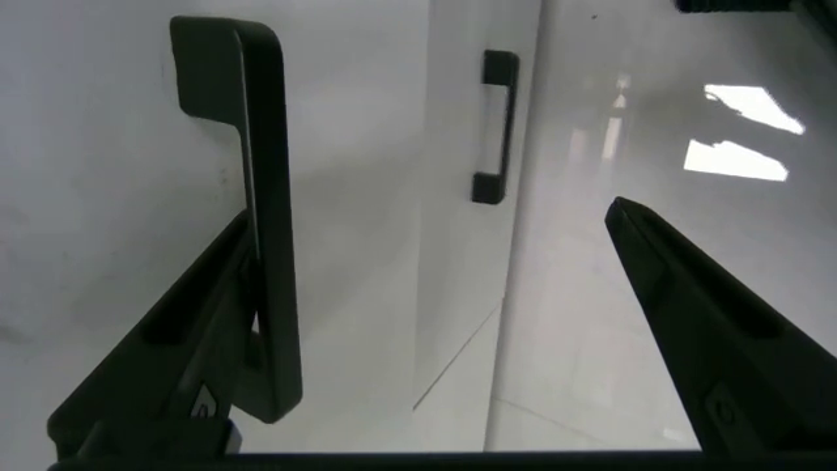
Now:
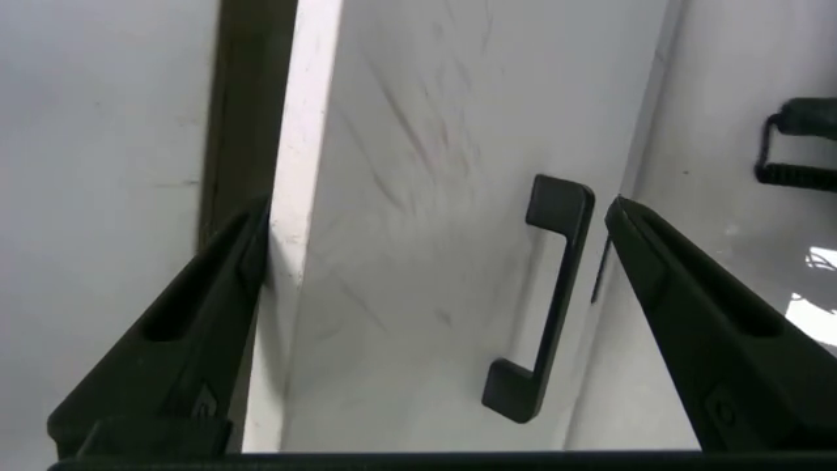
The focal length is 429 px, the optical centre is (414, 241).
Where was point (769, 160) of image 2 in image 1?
out of view
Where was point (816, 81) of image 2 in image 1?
out of view
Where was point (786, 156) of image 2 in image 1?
out of view
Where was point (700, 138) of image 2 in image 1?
out of view
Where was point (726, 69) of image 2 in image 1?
out of view
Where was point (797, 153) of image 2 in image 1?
out of view
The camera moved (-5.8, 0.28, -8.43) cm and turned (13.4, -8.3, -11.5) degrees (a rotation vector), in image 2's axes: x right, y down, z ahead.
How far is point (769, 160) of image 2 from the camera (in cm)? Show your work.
Match in image 1: out of view, so can't triangulate
Depth ≈ 41.6 cm
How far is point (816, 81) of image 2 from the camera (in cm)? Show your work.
Match in image 1: out of view, so can't triangulate
Depth ≈ 39.7 cm
